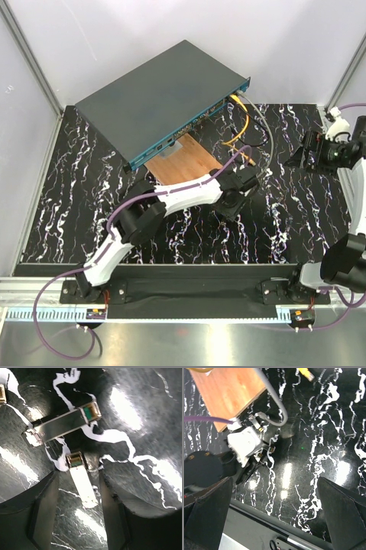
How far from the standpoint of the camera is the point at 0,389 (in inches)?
4.44

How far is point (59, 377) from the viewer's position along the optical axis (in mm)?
114

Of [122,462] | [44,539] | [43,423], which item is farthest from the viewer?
[122,462]

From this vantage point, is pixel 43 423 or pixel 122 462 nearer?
pixel 43 423

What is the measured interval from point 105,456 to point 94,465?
1.3 cm

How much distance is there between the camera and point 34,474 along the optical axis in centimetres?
15.4

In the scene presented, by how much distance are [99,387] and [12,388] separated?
6.0 cm

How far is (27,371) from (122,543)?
11.5 cm

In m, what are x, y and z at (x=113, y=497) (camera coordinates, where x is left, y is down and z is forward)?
(-0.012, 0.021, 0.095)

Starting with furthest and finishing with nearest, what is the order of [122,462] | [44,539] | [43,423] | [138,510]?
[122,462], [43,423], [44,539], [138,510]

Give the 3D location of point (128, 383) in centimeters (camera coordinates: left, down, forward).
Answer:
(-2.6, -5.2, 11.9)

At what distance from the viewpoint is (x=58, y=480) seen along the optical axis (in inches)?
6.08

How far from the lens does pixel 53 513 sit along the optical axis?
0.13 meters

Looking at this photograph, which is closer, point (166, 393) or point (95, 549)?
point (166, 393)

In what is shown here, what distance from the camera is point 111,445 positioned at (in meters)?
0.14

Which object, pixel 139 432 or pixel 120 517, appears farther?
pixel 139 432

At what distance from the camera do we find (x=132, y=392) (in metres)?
0.12

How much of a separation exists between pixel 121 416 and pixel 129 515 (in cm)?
8.4

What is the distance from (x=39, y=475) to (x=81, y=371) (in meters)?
0.09

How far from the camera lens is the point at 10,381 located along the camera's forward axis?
113mm

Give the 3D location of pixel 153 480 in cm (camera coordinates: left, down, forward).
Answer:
(-5.9, 2.0, 16.6)

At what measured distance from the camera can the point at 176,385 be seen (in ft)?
0.40

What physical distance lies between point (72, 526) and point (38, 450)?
3.96 inches
